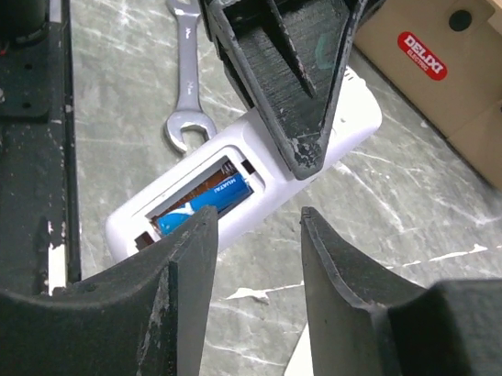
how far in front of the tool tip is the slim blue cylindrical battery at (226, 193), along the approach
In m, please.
0.021 m along the approach axis.
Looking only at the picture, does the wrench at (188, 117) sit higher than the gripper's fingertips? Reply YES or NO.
YES.
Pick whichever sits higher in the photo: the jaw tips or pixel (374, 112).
In the photo, pixel (374, 112) appears higher than the jaw tips.
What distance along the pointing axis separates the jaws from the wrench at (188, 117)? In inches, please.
Around 7.4 in to go.
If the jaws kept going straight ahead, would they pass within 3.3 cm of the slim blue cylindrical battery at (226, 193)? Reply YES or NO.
YES
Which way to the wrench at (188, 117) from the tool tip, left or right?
Confirmed: left.
